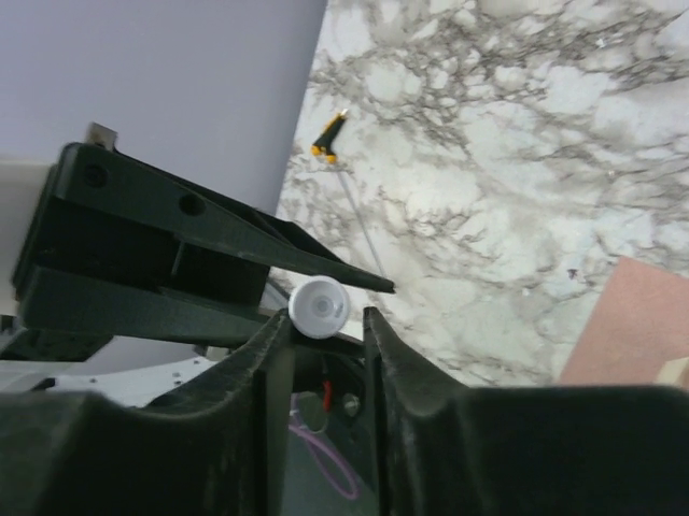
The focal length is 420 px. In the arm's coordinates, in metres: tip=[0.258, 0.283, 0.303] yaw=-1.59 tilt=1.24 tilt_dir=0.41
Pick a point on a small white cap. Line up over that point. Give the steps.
Small white cap: at (319, 306)
Where the gripper would land: (627, 320)
Offset right in the picture ≈ 0.010 m (measured in the arm's xy plane; from this camera angle, the point appears left of the landing spot)
Offset up in the picture ≈ 0.002 m
Picture right, in the arm's axes = (cos(yaw), sin(yaw)) = (cos(-1.59), sin(-1.59)) = (-0.019, -1.000)
Picture up, in the arm's axes = (-sin(yaw), cos(yaw)) = (1.000, -0.019)
Move = offset right × picture right + offset up × picture up = 0.010 × (-0.019, -1.000) + 0.002 × (1.000, -0.019) = (0.002, -0.010) m
Target = tip + move = (0.258, 0.283) + (0.002, -0.010) = (0.260, 0.273) m
Length of the move = √(0.002² + (-0.010)²) = 0.010 m
Lined up to begin with (within 0.02 m)? 0.010 < 0.02, so yes
